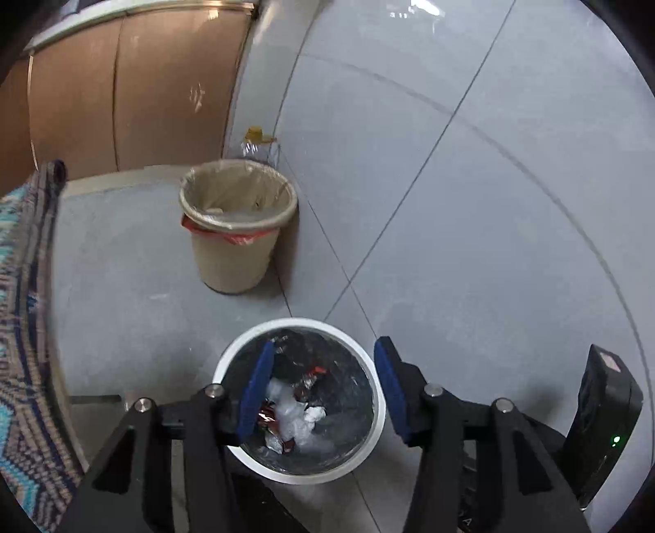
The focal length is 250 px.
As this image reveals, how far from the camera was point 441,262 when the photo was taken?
0.255m

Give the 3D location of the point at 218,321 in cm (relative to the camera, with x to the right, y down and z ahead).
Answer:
(-27.5, 11.8, 60.5)

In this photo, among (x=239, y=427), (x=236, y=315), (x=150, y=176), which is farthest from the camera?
(x=150, y=176)

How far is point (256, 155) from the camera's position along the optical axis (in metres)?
0.649

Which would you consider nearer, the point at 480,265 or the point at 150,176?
the point at 480,265

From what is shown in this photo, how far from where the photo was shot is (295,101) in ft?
1.811

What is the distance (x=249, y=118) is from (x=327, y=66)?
1.125 feet

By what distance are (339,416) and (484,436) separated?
38.5 cm

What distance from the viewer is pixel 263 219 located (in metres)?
0.479

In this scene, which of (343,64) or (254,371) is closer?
(254,371)

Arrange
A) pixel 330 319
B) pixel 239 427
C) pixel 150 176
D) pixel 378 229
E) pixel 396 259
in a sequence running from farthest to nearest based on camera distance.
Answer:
pixel 150 176
pixel 330 319
pixel 378 229
pixel 396 259
pixel 239 427

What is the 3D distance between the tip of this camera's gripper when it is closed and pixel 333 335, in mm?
261

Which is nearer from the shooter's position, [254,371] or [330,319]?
[254,371]

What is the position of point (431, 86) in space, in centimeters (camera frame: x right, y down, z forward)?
(12.7, -22.4, 21.5)

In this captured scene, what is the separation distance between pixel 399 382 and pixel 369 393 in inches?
12.11

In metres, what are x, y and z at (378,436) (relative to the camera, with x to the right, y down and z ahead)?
(0.076, 0.227, 0.298)

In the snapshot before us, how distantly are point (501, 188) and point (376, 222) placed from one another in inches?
7.41

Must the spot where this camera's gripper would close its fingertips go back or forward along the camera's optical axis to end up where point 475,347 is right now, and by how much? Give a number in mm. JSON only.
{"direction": "forward", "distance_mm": 90}

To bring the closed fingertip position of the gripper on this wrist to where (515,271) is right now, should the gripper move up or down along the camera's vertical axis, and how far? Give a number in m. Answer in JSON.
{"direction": "up", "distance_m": 0.039}

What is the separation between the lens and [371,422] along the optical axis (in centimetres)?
32.0

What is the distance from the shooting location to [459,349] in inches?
9.40

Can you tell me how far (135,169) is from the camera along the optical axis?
2.400 ft

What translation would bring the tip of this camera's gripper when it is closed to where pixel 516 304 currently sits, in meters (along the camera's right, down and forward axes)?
(0.173, -0.009, 0.047)

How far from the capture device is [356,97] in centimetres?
34.0

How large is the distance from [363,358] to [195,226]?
40.9 cm

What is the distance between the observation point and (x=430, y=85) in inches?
8.47

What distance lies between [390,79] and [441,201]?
202 mm
